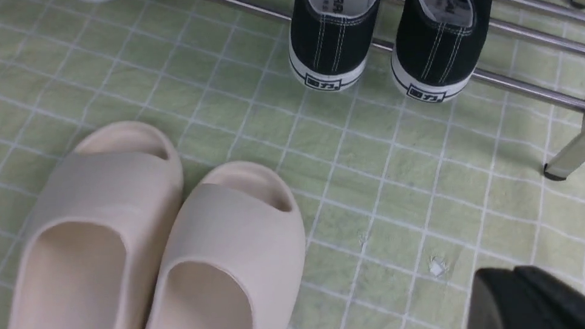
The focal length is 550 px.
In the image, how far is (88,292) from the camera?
1.467 ft

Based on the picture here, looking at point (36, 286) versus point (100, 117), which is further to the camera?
point (100, 117)

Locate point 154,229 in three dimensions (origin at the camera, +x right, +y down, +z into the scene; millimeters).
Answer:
(-109, 51, 430)

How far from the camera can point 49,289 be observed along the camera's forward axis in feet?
1.436

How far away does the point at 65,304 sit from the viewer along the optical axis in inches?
17.34

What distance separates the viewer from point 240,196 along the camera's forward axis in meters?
0.445

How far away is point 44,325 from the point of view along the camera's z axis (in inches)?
16.93

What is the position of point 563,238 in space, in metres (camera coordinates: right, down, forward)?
(0.242, 0.067, 0.498)

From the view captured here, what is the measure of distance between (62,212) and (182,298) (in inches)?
4.44

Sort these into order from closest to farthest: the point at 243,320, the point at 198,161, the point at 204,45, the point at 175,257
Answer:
the point at 175,257 → the point at 243,320 → the point at 198,161 → the point at 204,45

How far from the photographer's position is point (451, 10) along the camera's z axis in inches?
16.43

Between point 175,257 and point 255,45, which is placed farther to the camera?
point 255,45

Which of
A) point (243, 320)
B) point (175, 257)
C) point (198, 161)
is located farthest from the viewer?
point (198, 161)

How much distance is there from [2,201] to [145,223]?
0.164m

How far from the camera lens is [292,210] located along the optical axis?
469 millimetres

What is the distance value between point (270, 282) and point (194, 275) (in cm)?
6.8

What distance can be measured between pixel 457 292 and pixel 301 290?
5.25 inches

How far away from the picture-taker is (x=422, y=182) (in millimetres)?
518

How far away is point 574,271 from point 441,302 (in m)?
0.122

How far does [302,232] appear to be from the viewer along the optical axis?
47.1cm

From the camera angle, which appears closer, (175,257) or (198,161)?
(175,257)

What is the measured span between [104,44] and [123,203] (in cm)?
22.8

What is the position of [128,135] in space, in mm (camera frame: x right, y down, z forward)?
(-152, -27, 507)
